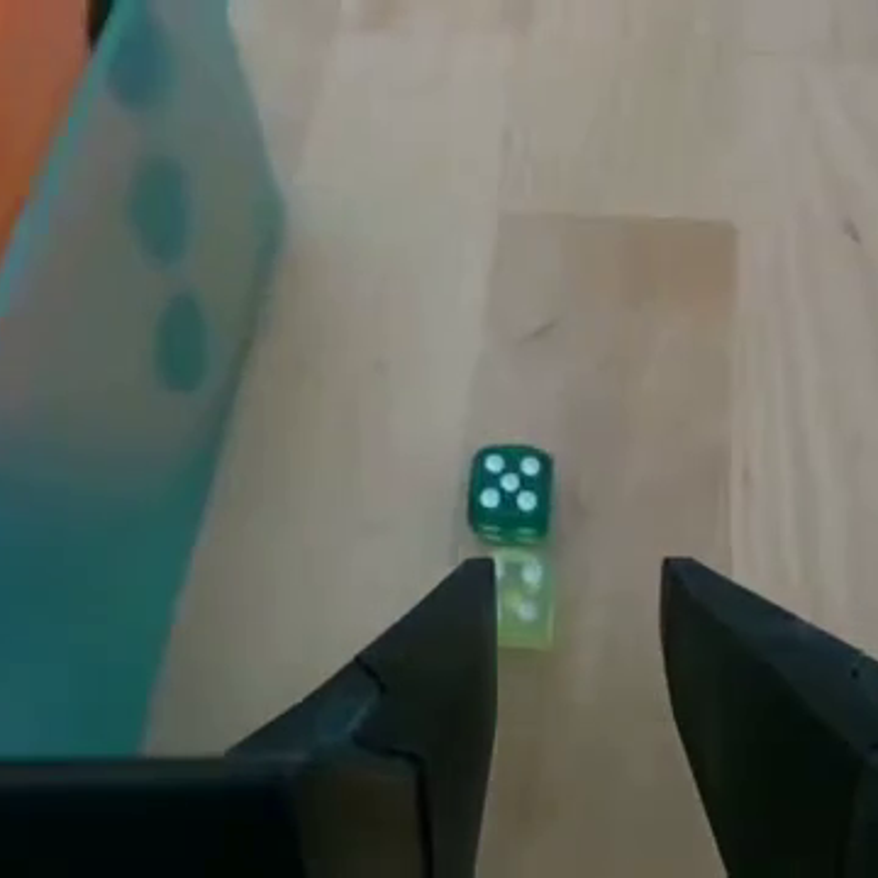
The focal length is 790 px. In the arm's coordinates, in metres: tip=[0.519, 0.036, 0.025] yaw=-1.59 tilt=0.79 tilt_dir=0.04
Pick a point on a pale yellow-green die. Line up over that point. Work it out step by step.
Pale yellow-green die: at (523, 601)
Spot straight below the gripper: (575, 617)
Offset right in the image: about -0.009 m
Offset up in the image: about 0.003 m
Image right, in the arm's axes = (cos(yaw), sin(yaw)) = (cos(-1.59), sin(-1.59)) = (-0.019, -1.000)
Image up, in the arm's axes = (-sin(yaw), cos(yaw)) = (1.000, -0.019)
Move = offset right * image right + offset up * image up = -0.009 * (-0.019, -1.000) + 0.003 * (1.000, -0.019) = (0.003, 0.009) m
Goal = tip + move = (0.519, 0.036) + (0.003, 0.009) = (0.522, 0.045) m
Distance to move = sqrt(0.003^2 + 0.009^2) = 0.009 m
Lined up before the move (within 0.02 m)? 0.009 < 0.02, so yes
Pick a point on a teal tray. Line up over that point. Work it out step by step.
Teal tray: at (86, 491)
Spot straight below the gripper: (575, 617)
Offset right in the image: about -0.064 m
Offset up in the image: about 0.010 m
Image right, in the arm's axes = (cos(yaw), sin(yaw)) = (cos(-1.59), sin(-1.59)) = (-0.019, -1.000)
Image up, in the arm's axes = (-sin(yaw), cos(yaw)) = (1.000, -0.019)
Move = offset right * image right + offset up * image up = -0.064 * (-0.019, -1.000) + 0.010 * (1.000, -0.019) = (0.011, 0.064) m
Goal = tip + move = (0.519, 0.036) + (0.011, 0.064) = (0.530, 0.100) m
Distance to move = sqrt(0.011^2 + 0.064^2) = 0.065 m
Lined up before the move (within 0.02 m)? 0.065 >= 0.02, so no
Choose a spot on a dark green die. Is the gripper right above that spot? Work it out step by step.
Dark green die: at (510, 491)
Spot straight below the gripper: (575, 617)
Offset right in the image: about -0.010 m
Offset up in the image: about 0.019 m
Image right, in the arm's axes = (cos(yaw), sin(yaw)) = (cos(-1.59), sin(-1.59)) = (-0.019, -1.000)
Image up, in the arm's axes = (-sin(yaw), cos(yaw)) = (1.000, -0.019)
Move = offset right * image right + offset up * image up = -0.010 * (-0.019, -1.000) + 0.019 * (1.000, -0.019) = (0.019, 0.010) m
Goal = tip + move = (0.519, 0.036) + (0.019, 0.010) = (0.538, 0.046) m
Distance to move = sqrt(0.019^2 + 0.010^2) = 0.021 m
Lined up (within 0.02 m)? 0.021 >= 0.02, so no
